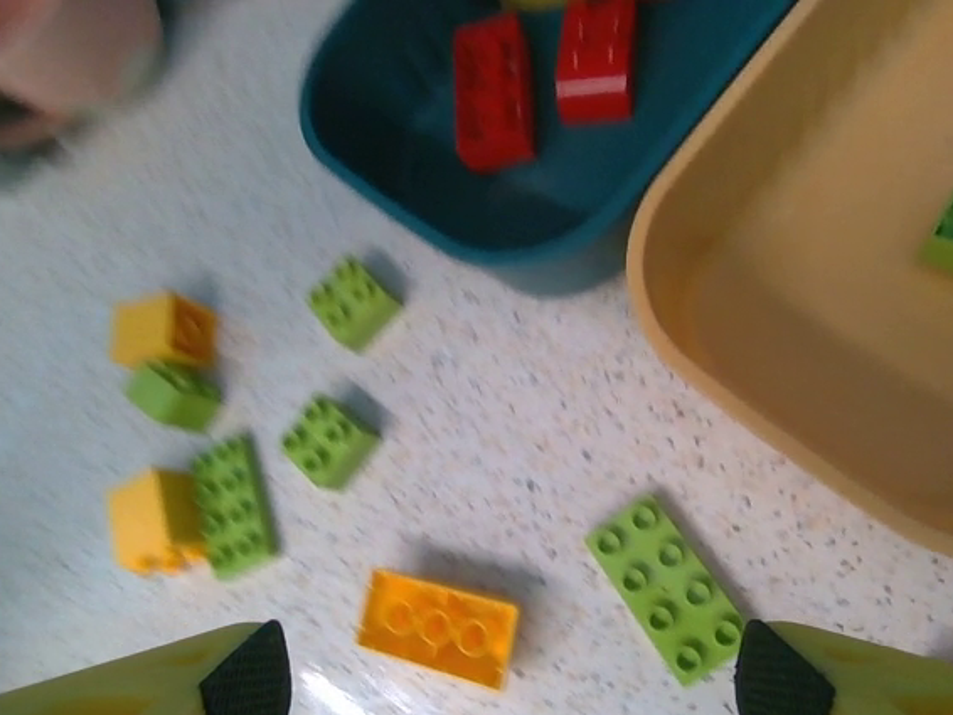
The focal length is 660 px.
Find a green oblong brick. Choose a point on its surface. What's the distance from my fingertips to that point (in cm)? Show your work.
Where the fingertips would meet: pixel (512, 655), depth ≈ 9.3 cm
Green oblong brick: pixel (667, 586), depth ≈ 23.9 cm
Ahead = object depth - fingertip depth = 23.9 - 9.3 = 14.6 cm
Right of the fingertips ≈ 5.8 cm
Down from the fingertips ≈ 2.9 cm
Distance = √(ahead² + right² + down²) = √(14.6² + 5.8² + 2.9²) = 16.0 cm
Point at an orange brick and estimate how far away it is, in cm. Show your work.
Position in the image: (436, 628)
Edges: (428, 669), (450, 586)
Size in pixels = √((450 - 428)² + (669 - 586)²) = 86 px
Physical size ≈ 3.2 cm
Depth = focal length · physical size / size in pixels = 660 · 3.2 / 86 = 24.6 cm
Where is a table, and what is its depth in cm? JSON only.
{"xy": [517, 423], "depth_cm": 28.2}
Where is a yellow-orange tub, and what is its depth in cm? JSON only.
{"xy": [803, 372], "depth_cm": 24.4}
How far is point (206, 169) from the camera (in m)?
0.380
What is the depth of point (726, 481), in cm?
24.9
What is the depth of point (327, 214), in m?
0.341
